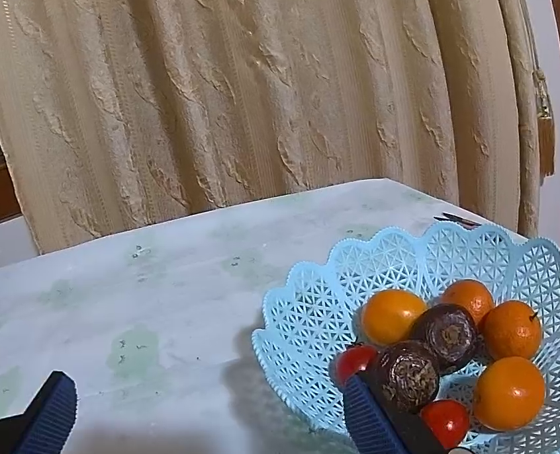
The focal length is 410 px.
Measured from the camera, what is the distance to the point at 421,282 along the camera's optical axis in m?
0.29

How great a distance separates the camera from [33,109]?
24.94 inches

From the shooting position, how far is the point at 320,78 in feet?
2.68

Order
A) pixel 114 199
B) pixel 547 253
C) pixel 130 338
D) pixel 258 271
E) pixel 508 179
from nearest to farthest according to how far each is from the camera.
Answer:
1. pixel 547 253
2. pixel 130 338
3. pixel 258 271
4. pixel 114 199
5. pixel 508 179

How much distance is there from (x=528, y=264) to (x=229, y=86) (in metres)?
0.65

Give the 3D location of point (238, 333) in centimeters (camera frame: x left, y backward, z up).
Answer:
(3.1, -30.4, -8.1)

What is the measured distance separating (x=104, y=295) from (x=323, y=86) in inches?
24.67

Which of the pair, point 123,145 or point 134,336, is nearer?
point 134,336

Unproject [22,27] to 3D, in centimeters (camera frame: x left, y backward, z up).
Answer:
(45.3, -58.3, 39.4)

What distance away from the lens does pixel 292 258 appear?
41.4cm

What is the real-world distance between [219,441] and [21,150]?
644 millimetres

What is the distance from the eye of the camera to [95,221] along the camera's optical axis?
723mm

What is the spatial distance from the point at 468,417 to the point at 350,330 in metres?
0.11

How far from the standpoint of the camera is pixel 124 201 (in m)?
0.66

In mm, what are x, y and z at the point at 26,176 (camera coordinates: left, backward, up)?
(443, -621, 102)

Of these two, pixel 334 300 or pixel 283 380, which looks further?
pixel 334 300

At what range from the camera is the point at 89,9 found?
1.782 feet

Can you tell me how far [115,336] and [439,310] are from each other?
26.1 centimetres

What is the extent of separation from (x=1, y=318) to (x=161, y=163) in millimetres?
461

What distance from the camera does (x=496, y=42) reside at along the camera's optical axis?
784 mm

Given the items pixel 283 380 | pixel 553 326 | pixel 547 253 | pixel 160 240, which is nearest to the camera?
pixel 283 380

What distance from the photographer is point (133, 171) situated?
2.131ft

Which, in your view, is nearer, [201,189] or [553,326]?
[553,326]
